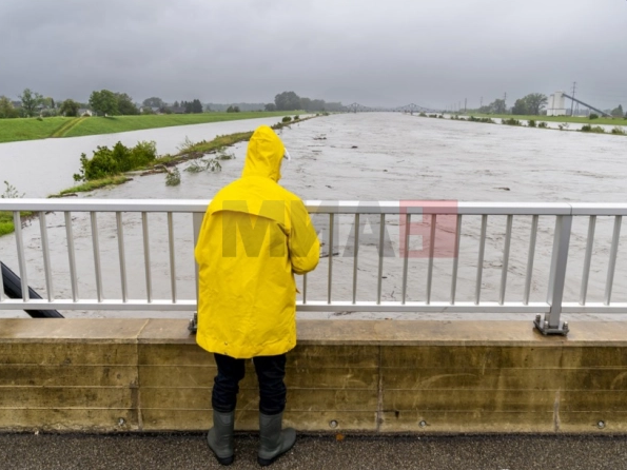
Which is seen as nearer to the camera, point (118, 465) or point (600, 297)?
point (118, 465)

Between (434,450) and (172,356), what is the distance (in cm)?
174

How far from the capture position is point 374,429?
344 cm

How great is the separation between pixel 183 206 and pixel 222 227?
716 millimetres

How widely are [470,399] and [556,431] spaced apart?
0.60m

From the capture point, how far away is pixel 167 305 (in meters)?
3.56

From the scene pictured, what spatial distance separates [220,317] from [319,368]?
913 millimetres

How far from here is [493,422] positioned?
3.40 meters

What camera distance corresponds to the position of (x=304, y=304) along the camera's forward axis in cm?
363

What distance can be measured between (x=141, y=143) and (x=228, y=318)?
3904 cm

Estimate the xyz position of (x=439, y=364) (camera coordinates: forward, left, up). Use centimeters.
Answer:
(338, -82, -83)

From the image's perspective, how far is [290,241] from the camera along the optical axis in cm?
279

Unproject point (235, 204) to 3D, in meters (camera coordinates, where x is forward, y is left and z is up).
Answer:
(2.68, 0.39, 0.15)

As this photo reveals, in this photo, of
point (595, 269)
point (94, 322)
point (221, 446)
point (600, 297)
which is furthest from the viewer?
point (595, 269)

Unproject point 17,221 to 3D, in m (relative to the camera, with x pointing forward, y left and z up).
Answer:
(3.51, 1.91, 0.09)

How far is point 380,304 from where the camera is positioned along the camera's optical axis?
3.58m

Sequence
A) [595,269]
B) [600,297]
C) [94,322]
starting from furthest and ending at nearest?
[595,269] → [600,297] → [94,322]

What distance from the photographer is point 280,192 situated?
2767 millimetres

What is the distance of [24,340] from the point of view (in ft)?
11.2

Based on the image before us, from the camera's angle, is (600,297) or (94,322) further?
(600,297)

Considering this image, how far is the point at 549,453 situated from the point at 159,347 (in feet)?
8.22

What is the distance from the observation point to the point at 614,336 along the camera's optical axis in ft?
11.1

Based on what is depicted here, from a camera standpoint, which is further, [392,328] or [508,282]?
[508,282]
